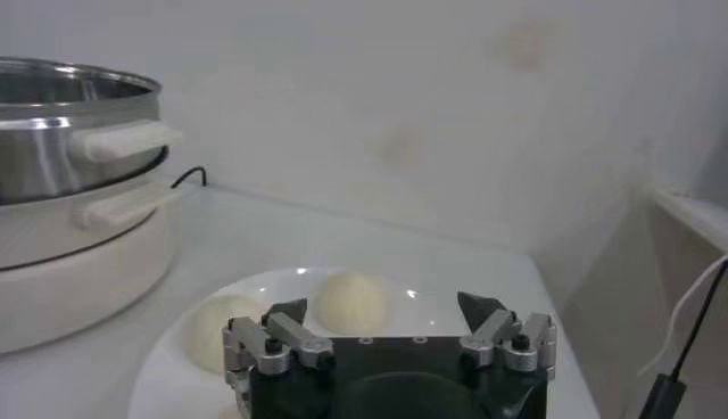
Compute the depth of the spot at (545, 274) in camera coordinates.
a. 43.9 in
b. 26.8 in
b
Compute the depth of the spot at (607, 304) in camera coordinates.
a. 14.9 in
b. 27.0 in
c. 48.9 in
b
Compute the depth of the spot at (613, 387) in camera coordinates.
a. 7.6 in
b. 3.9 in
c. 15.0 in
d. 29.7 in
d
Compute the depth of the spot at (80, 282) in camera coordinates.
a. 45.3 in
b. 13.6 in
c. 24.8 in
b
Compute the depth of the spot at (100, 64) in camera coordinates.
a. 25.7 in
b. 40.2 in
a
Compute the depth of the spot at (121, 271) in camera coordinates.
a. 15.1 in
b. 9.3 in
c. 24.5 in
a
